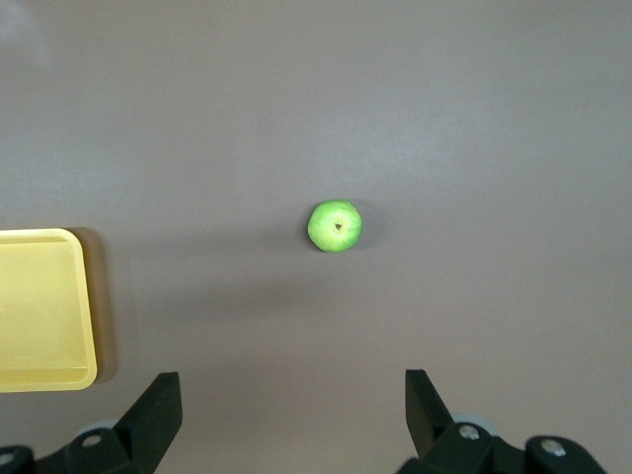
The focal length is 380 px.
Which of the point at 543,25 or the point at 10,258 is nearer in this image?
the point at 543,25

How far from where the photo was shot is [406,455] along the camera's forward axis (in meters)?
0.641

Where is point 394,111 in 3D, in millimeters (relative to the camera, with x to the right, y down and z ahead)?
(113, -189, 566)

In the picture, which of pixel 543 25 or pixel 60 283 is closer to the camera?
pixel 543 25

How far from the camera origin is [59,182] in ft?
1.956

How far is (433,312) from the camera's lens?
60.6 centimetres

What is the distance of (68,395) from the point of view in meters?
0.646

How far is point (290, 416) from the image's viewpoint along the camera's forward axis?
2.093 feet

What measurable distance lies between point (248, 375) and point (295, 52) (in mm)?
512

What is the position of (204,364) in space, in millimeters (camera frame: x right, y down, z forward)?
(-188, 209, 631)

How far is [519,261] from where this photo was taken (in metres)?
0.591

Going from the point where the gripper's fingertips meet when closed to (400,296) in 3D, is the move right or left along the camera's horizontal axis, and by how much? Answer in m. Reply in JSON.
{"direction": "right", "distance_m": 0.141}

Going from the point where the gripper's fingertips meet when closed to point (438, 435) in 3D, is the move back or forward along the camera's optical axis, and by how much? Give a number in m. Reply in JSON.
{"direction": "back", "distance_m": 0.051}

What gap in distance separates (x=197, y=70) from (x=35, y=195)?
32.7 centimetres

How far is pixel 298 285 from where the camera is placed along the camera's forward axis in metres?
0.608

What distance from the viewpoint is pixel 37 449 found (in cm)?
66.1

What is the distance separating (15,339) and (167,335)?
0.257 m

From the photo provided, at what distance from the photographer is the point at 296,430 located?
2.103 feet

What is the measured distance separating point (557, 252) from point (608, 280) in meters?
0.094

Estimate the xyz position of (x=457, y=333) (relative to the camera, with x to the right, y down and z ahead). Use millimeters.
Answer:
(223, 152, 610)

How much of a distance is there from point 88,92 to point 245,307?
1.342 feet

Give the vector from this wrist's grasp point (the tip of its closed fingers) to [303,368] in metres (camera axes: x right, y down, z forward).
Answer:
(-0.013, 0.154, 0.462)

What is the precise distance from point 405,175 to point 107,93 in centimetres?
47.0

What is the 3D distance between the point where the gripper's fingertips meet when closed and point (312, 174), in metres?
0.448
